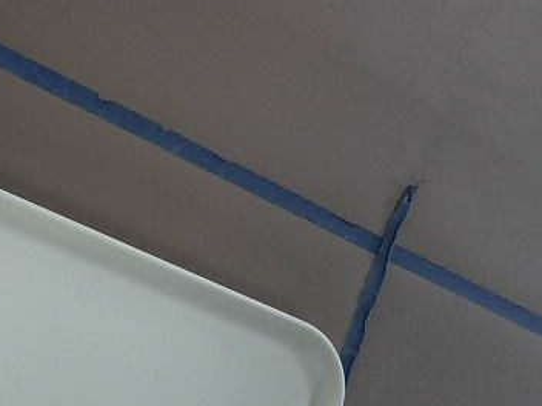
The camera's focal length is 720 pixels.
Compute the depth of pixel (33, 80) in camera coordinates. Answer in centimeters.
About 30.9 centimeters.
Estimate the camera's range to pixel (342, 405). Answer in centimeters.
About 35.6 centimeters.
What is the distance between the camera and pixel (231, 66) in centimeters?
About 35.0 centimeters.
